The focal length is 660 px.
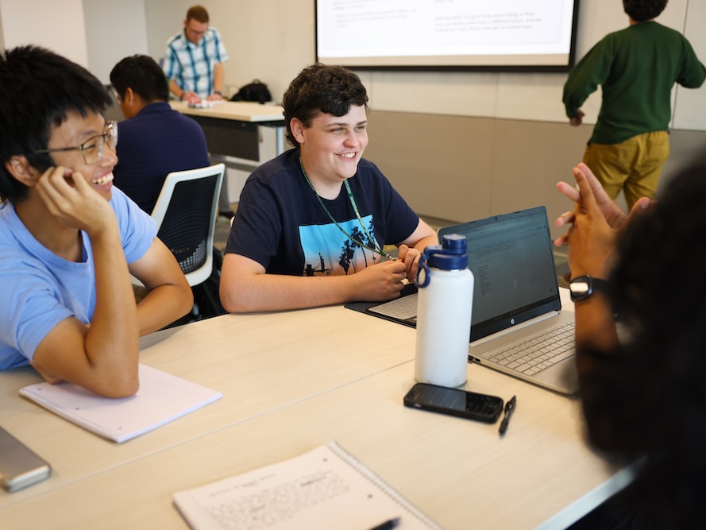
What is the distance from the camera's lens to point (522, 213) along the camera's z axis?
144cm

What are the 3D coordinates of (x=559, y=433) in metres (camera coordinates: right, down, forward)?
(0.31, 0.26, 1.01)

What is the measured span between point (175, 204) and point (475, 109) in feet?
8.97

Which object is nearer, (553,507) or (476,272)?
(553,507)

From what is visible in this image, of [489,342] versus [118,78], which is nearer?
[489,342]

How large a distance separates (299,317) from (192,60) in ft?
17.1

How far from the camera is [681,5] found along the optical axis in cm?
359

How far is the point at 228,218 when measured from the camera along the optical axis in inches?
223

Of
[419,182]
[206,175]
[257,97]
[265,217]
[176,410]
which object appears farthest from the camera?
[257,97]

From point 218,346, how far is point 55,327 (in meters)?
0.33

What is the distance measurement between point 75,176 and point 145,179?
5.37 ft

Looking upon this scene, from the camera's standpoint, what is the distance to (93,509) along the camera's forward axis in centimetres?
83

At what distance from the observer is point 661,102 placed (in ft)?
11.5

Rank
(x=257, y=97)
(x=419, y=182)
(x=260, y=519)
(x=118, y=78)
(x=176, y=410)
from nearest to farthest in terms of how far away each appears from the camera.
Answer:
1. (x=260, y=519)
2. (x=176, y=410)
3. (x=118, y=78)
4. (x=419, y=182)
5. (x=257, y=97)

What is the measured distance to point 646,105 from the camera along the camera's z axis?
3.49m

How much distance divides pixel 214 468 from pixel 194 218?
1.85m

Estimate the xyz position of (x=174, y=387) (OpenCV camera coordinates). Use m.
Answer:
(-0.31, 0.21, 1.15)

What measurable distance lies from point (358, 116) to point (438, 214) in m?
3.27

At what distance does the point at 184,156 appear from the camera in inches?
113

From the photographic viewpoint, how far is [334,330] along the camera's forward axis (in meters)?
1.43

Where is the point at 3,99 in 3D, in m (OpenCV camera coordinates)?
(-0.63, -0.30, 1.19)

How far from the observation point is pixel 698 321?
18.6 inches
